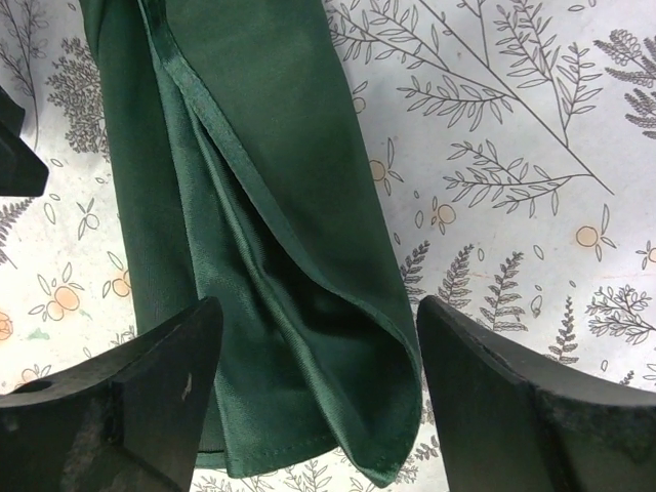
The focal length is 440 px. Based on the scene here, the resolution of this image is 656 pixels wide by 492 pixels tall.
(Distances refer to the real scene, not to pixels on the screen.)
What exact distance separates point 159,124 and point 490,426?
0.16m

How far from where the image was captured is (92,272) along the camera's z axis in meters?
0.20

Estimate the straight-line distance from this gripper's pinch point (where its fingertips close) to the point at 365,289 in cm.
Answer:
2.7

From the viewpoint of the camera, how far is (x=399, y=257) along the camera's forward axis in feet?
0.61

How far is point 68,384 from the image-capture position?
0.244 ft

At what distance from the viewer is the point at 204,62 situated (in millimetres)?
162

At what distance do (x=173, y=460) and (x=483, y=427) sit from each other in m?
0.07

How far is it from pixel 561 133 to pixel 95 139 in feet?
0.63

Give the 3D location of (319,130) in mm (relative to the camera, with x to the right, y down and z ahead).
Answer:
(-3, -44, 168)

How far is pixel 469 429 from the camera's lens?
0.10 meters

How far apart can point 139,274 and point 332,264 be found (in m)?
0.08

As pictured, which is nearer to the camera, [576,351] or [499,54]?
[499,54]

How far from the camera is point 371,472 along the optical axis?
0.15 meters

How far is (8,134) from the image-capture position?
146 mm

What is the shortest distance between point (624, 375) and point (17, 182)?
252 millimetres

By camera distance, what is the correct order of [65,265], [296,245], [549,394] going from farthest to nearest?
[65,265] → [296,245] → [549,394]

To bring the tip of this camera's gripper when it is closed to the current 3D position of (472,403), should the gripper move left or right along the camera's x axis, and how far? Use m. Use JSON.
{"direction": "right", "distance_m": 0.034}

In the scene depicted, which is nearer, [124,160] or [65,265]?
[124,160]

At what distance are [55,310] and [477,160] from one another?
8.04 inches

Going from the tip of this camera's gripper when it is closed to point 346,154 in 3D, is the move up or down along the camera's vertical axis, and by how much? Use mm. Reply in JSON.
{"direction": "up", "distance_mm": 55}

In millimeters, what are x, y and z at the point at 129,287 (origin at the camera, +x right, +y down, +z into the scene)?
(-92, 19, 204)

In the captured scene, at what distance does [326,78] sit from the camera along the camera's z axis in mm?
166

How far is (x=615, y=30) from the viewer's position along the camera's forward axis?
0.16m

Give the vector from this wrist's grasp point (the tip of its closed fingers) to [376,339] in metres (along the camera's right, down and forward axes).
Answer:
(0.021, 0.015, 0.017)

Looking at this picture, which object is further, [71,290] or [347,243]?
[71,290]

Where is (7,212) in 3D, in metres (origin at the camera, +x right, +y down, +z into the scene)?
(-0.149, -0.016, 0.202)

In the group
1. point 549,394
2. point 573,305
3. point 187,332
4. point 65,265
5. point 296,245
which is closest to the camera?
point 549,394
